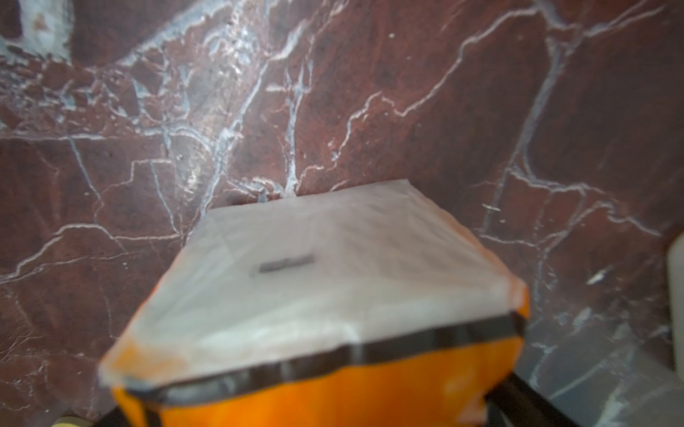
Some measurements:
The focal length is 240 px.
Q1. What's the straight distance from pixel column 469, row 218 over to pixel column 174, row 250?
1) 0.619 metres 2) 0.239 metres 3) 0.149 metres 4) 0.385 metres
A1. 3

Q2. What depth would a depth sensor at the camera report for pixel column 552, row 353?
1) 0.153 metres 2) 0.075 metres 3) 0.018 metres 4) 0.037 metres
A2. 1

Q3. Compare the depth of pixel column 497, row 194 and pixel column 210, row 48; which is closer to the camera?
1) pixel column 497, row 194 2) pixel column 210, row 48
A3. 2

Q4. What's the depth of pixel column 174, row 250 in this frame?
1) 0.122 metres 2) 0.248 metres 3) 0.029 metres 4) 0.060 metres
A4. 1

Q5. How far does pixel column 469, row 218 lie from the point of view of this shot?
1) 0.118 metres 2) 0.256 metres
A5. 1

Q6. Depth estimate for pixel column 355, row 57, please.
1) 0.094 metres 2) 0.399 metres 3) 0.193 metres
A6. 1

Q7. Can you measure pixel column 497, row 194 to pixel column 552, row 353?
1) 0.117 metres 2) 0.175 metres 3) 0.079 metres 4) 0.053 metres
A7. 1

